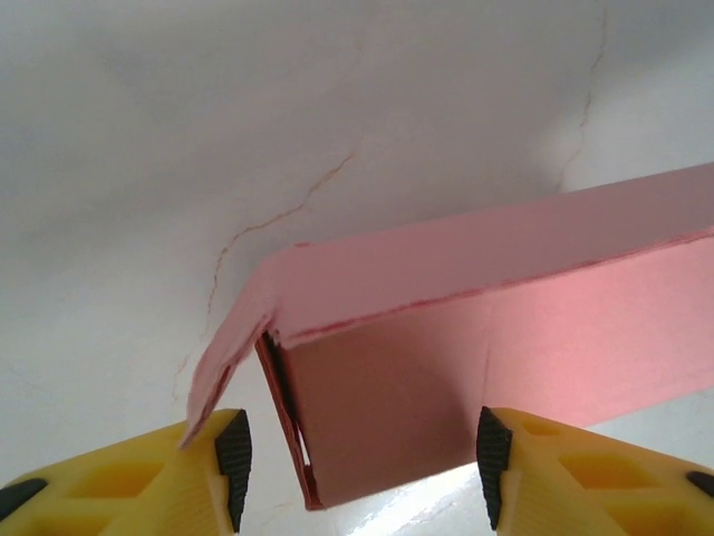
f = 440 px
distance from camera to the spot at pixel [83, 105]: 17.1 cm
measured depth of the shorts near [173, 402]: no shorts visible
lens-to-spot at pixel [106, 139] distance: 17.3 cm
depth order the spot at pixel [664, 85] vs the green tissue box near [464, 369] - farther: no green tissue box in this image
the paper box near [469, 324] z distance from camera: 9.0 cm
